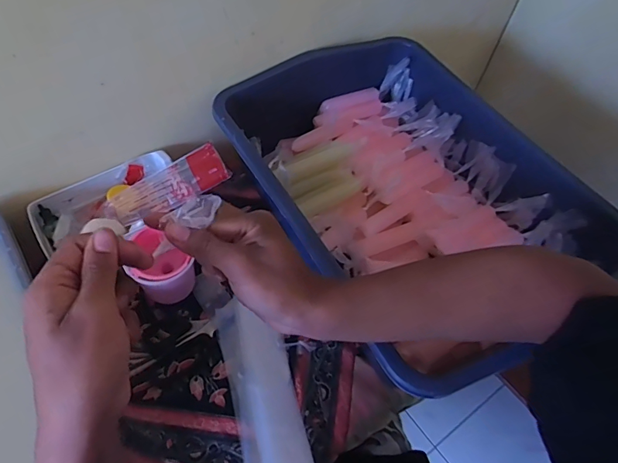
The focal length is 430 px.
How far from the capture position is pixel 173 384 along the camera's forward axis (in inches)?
20.07

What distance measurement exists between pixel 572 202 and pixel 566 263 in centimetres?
23.1

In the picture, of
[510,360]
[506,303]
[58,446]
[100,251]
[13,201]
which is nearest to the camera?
[58,446]

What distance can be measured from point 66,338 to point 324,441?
34.4cm

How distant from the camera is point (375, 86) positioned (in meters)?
0.727

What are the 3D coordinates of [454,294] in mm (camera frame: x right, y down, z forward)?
(119, 52, 362)

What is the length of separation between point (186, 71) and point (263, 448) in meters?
0.465

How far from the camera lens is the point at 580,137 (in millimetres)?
1076

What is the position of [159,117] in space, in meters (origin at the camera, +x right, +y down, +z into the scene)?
(-0.199, -0.151, 0.555)

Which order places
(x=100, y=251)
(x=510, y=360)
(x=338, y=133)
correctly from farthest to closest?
(x=338, y=133) > (x=510, y=360) > (x=100, y=251)

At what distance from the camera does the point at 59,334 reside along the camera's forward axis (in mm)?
240

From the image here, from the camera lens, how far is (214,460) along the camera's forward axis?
1.528 ft

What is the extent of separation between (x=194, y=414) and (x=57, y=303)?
0.985ft

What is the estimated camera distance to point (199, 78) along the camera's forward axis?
55.2 centimetres

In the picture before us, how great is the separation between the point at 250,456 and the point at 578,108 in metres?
1.021

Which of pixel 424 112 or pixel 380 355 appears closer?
pixel 380 355

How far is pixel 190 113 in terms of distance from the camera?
1.876ft

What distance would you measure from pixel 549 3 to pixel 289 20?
607mm

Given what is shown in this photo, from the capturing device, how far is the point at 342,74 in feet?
2.247

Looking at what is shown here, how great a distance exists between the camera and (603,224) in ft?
1.770

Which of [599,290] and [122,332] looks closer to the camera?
[122,332]

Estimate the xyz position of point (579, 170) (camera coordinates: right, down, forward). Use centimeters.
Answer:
(68.1, -15.3, 113.5)

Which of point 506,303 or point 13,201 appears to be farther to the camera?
point 13,201
